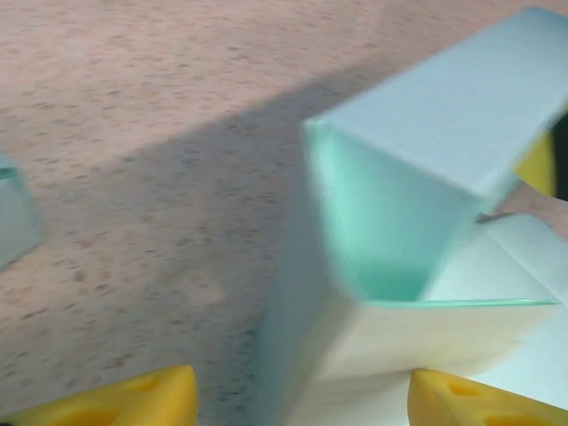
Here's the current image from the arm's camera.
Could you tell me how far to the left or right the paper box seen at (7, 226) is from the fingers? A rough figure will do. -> Left 0.11 m.
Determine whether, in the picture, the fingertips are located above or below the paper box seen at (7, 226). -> Below.
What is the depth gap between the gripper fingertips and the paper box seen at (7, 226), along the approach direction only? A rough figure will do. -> 0.06 m.
